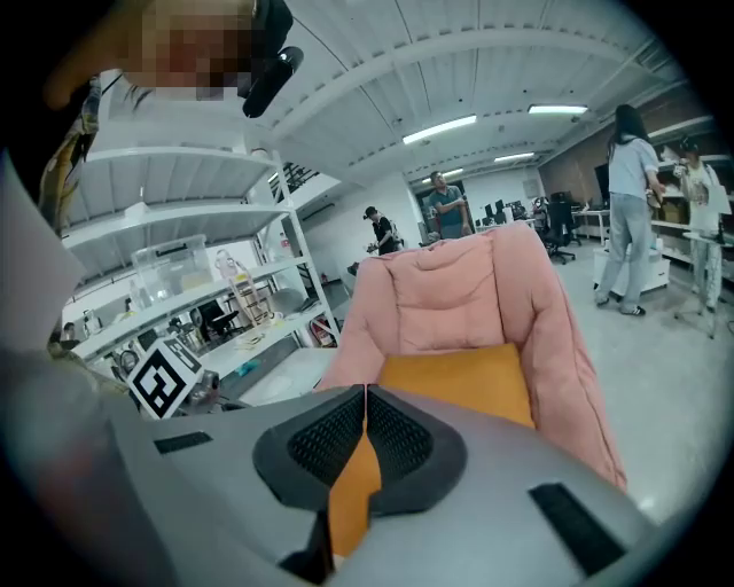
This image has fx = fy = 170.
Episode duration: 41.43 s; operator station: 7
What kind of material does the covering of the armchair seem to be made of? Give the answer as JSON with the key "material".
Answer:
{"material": "fabric"}
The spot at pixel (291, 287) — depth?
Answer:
around 5.6 feet
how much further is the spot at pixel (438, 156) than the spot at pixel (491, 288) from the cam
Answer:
around 10.5 feet
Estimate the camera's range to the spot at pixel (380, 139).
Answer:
around 8.4 feet
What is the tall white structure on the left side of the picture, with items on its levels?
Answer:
A shelving unit
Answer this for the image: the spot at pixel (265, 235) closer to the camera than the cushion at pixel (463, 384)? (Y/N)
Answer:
N
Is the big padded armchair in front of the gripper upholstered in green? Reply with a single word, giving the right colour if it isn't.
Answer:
Pink
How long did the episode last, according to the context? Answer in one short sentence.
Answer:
The episode lasted 41.43 s.
